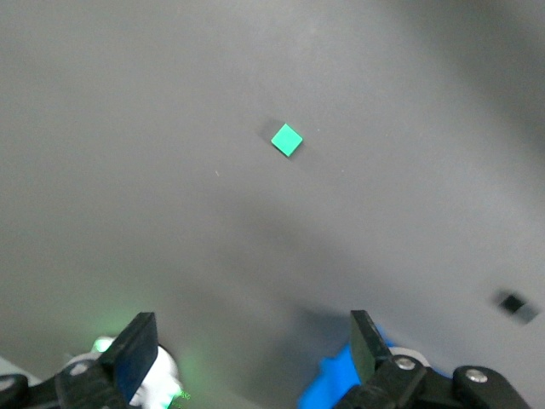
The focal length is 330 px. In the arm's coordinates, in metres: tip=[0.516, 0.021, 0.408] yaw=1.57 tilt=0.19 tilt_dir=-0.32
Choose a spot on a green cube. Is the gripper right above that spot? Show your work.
Green cube: pixel (286, 140)
Spot straight below the gripper: (283, 178)
Error right in the picture ≈ 0.006 m
Error up in the picture ≈ 0.065 m
Picture right, in the arm's axes = (cos(yaw), sin(yaw)) = (cos(1.57), sin(1.57)) = (0.001, 1.000)
Picture up, in the arm's axes = (-sin(yaw), cos(yaw)) = (-1.000, 0.001)
Move = error right × picture right + error up × picture up = 0.006 × (0.001, 1.000) + 0.065 × (-1.000, 0.001) = (-0.065, 0.006) m
New position = tip + move = (0.516, 0.021) + (-0.065, 0.006) = (0.451, 0.027) m
Distance to move = √((-0.065)² + 0.006²) = 0.065 m
Lined up (within 0.02 m)? 0.065 ≥ 0.02, so no
